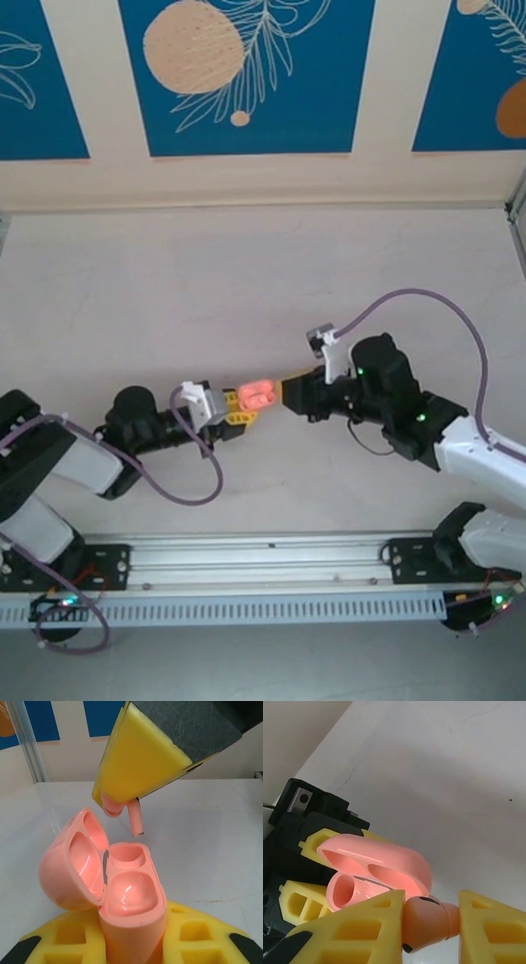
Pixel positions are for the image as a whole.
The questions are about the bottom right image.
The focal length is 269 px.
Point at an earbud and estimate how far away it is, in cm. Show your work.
Location: (428, 920)
Opposite edges: (431, 900), (431, 944)
Size in pixels = 944 - 900 = 44 px
True size ≈ 1.3 cm
Distance = focal length × true size / size in pixels = 269 × 1.3 / 44 = 7.9 cm
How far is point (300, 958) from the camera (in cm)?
5.4
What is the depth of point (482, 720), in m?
0.355
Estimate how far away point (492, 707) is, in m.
0.357
